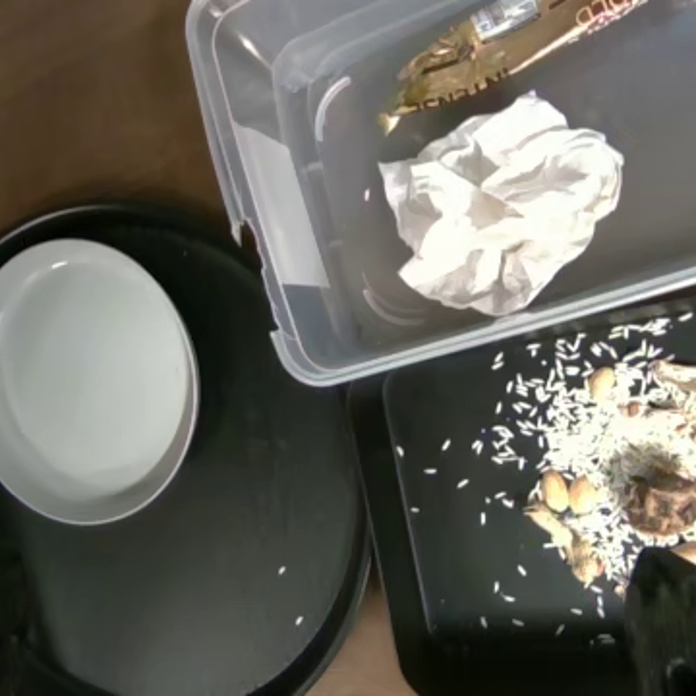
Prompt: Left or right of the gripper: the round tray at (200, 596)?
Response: left

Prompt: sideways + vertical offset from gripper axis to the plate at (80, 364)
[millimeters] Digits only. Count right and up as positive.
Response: -170, -118

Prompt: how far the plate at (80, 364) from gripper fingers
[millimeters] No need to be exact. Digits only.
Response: 374

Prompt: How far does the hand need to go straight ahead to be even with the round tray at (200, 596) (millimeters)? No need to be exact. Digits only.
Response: 233

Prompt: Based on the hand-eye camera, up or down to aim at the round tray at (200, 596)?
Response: down

